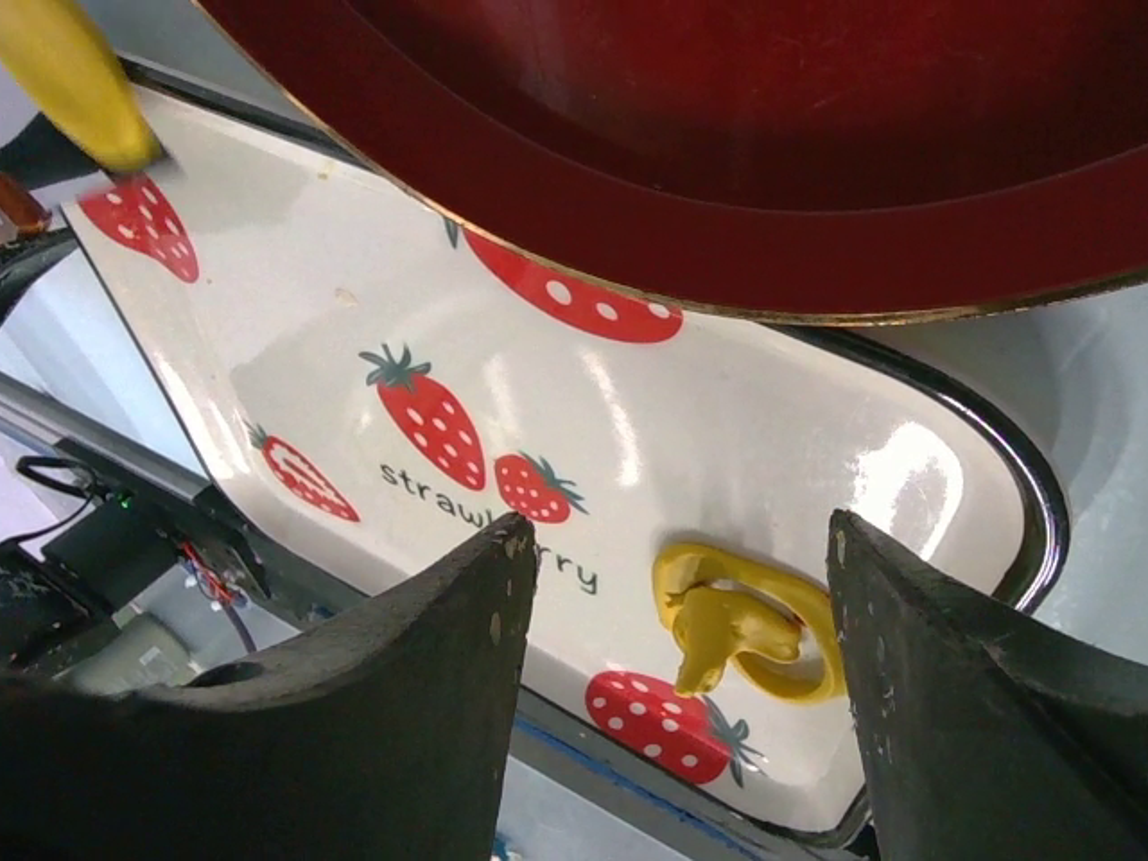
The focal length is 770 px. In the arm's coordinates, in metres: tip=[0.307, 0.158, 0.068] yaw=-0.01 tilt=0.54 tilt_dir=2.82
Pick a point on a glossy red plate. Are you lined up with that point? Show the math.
Glossy red plate: pixel (820, 160)
Spot straight below the gripper: (789, 379)
Offset right in the image ≈ 0.002 m
Offset up in the image ≈ 0.054 m
Image right, in the arm's axes = (cos(yaw), sin(yaw)) = (cos(-0.01), sin(-0.01)) = (1.000, -0.010)
Image up, in the arm's axes = (-sin(yaw), cos(yaw)) = (0.010, 1.000)
Move = offset right × image right + offset up × image up = 0.002 × (1.000, -0.010) + 0.054 × (0.010, 1.000) = (0.003, 0.054) m
New position = tip + move = (0.307, 0.158) + (0.003, 0.054) = (0.310, 0.212) m
Distance to move = √(0.003² + 0.054²) = 0.054 m
Lined up (within 0.02 m)? 0.054 ≥ 0.02, so no
